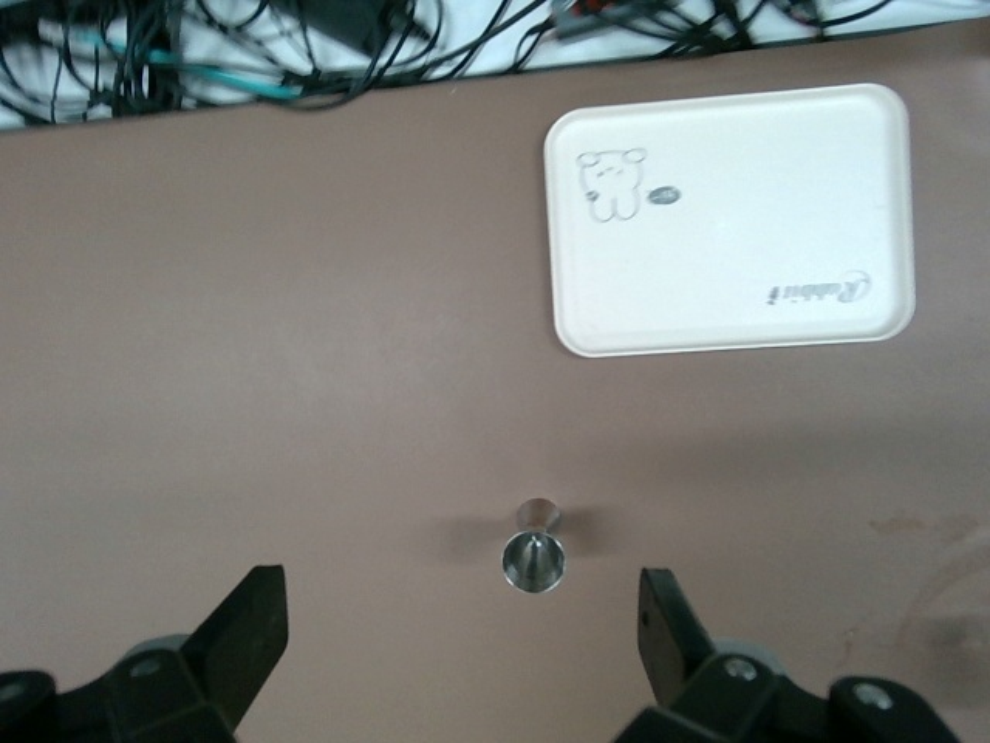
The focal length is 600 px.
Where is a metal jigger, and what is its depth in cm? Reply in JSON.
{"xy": [534, 561], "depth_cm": 45.5}
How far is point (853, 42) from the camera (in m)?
0.521
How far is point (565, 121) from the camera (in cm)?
54.5
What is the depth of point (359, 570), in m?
0.574
